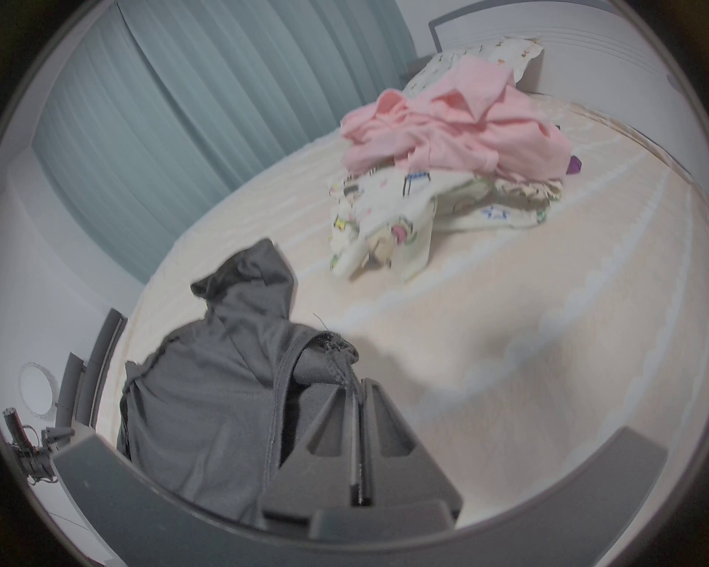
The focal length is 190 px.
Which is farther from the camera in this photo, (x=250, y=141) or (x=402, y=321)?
(x=250, y=141)

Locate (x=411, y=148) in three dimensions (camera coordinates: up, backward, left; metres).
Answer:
(0.115, -0.138, -0.049)

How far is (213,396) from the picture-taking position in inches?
5.27

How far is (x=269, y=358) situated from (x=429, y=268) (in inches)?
5.66

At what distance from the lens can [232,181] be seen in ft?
3.818

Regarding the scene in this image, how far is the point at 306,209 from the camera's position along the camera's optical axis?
11.61 inches

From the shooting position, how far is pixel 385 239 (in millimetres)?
115

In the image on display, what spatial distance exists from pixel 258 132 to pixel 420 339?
151.0 cm

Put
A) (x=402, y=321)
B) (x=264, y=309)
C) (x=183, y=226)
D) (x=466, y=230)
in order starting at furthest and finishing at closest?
(x=183, y=226)
(x=264, y=309)
(x=466, y=230)
(x=402, y=321)

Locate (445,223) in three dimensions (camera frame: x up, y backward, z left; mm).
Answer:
(55, -160, -84)

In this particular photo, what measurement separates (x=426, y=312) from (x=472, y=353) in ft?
0.135

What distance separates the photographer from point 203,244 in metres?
0.494

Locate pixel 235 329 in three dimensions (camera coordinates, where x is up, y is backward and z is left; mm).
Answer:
(-45, -168, 117)

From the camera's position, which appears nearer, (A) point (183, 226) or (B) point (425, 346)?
(B) point (425, 346)

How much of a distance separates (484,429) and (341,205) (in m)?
0.212

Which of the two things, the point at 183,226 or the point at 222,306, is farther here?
the point at 183,226

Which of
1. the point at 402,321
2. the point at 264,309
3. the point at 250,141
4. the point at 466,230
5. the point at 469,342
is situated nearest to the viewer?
the point at 469,342

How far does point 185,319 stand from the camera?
265 mm

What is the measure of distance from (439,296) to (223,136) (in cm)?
158.2

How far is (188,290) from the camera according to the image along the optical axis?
331mm

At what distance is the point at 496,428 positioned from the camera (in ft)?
0.230

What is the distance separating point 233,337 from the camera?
164mm

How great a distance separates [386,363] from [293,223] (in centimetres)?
24.9
